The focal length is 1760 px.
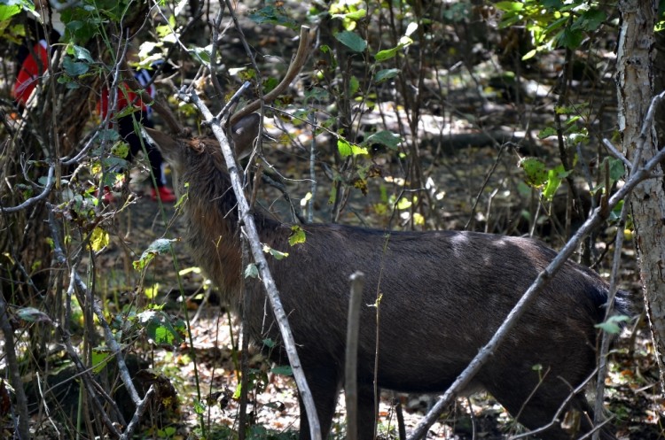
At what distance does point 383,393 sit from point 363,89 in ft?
7.27

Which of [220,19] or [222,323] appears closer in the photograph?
[220,19]

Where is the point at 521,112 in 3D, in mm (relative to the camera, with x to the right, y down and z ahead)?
(1558, -883, 14469)

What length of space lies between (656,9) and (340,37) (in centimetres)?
186

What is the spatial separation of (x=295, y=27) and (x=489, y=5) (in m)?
5.91

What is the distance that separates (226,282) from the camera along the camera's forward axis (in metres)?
9.90

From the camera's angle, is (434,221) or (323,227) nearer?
(323,227)

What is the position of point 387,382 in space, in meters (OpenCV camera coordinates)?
(0.29, 0.85, 9.25)

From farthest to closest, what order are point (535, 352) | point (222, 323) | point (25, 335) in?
point (222, 323) → point (25, 335) → point (535, 352)

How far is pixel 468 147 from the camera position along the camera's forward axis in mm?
19516

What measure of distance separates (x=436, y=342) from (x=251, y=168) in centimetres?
135

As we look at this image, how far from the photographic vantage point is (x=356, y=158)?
12.4 m

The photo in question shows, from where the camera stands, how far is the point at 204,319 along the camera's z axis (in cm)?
1415

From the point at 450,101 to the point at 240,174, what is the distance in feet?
37.4

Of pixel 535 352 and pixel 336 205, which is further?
pixel 336 205

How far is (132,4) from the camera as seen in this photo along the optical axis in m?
10.9

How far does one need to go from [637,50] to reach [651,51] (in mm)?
90

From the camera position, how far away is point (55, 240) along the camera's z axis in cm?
834

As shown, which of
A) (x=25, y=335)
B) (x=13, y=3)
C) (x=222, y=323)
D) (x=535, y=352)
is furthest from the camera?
(x=222, y=323)

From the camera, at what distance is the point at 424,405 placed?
1213 cm

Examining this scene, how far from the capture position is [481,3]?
16.5 m

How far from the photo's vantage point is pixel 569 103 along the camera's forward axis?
10.5m

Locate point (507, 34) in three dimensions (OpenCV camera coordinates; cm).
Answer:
(179, -191, 1800)
